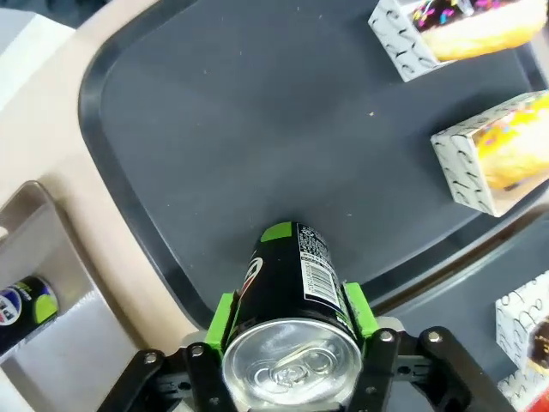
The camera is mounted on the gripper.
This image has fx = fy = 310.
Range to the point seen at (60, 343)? About 0.253m.
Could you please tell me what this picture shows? A gripper with green fingertips holds a dark drink can over a dark tray, with donuts in patterned boxes on the right and another can in a metal tray on the left.
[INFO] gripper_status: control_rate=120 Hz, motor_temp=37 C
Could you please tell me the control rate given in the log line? 120 Hz
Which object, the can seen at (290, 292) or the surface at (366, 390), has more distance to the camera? The can seen at (290, 292).
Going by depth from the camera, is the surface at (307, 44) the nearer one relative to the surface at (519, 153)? Nope.
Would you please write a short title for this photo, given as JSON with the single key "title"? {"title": "Gripper Holding a Can Over a Dark Tray"}
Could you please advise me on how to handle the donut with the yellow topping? Hold it gently by the sides of its patterned box so that the topping isn't smudged.
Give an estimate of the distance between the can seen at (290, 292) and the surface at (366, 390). About 0.049m.
